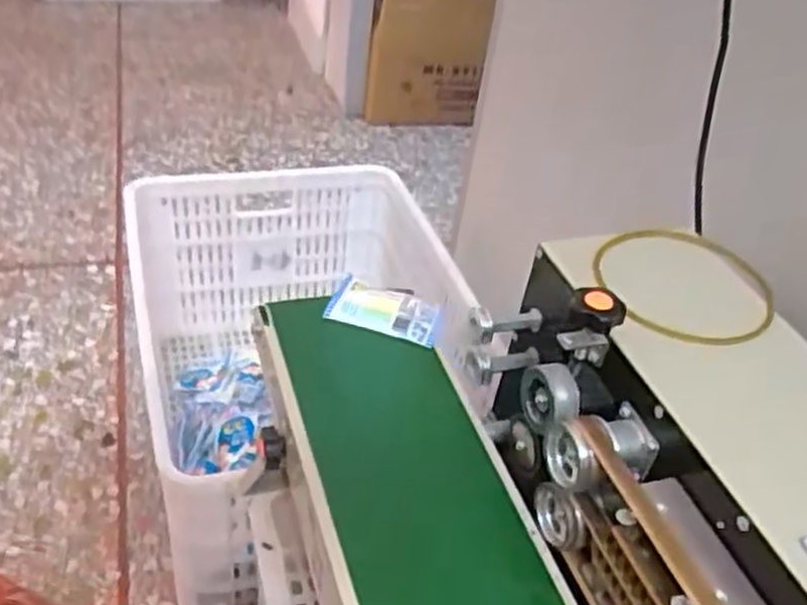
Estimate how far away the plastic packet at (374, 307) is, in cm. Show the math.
Edges: (330, 297), (437, 327)
Real size ≈ 10.1 cm
Size in the image = √((437 − 330)² + (327 − 297)²) = 111 px
Focal length ≈ 760 px
Depth = focal length × real size / size in the image = 760 × 10.1 / 111 = 69.2 cm
